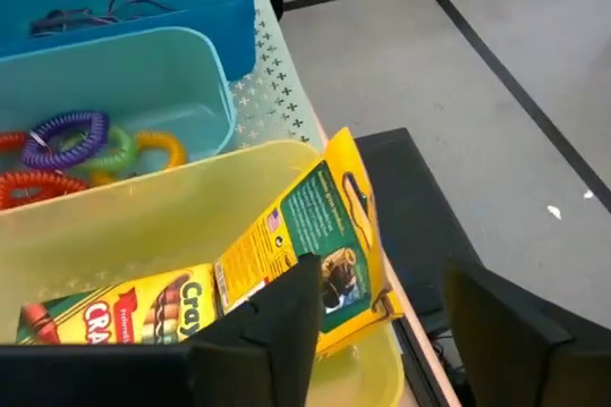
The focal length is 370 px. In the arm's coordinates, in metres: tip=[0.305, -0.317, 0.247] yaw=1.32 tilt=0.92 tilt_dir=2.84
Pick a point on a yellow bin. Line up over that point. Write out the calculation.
Yellow bin: at (151, 225)
Spot straight below the gripper: (373, 287)
Error right in the image ≈ -0.105 m
Error up in the image ≈ 0.046 m
Image right, in the arm's axes = (cos(yaw), sin(yaw)) = (cos(1.32), sin(1.32)) = (0.248, 0.969)
Image up, in the arm's axes = (-sin(yaw), cos(yaw)) = (-0.969, 0.248)
Move = error right × image right + error up × image up = -0.105 × (0.248, 0.969) + 0.046 × (-0.969, 0.248) = (-0.071, -0.090) m
Goal = tip + move = (0.305, -0.317) + (-0.071, -0.090) = (0.234, -0.407) m
Distance to move = √((-0.071)² + (-0.090)²) = 0.115 m
Lined up before moving (within 0.02 m)? 0.115 ≥ 0.02, so no
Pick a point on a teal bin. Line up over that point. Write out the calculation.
Teal bin: at (145, 75)
Spot straight below the gripper: (373, 287)
Error right in the image ≈ -0.134 m
Error up in the image ≈ 0.149 m
Image right, in the arm's axes = (cos(yaw), sin(yaw)) = (cos(1.32), sin(1.32)) = (0.248, 0.969)
Image up, in the arm's axes = (-sin(yaw), cos(yaw)) = (-0.969, 0.248)
Move = error right × image right + error up × image up = -0.134 × (0.248, 0.969) + 0.149 × (-0.969, 0.248) = (-0.178, -0.093) m
Goal = tip + move = (0.305, -0.317) + (-0.178, -0.093) = (0.127, -0.410) m
Distance to move = √((-0.178)² + (-0.093)²) = 0.201 m
Lined up before moving (within 0.02 m)? 0.201 ≥ 0.02, so no
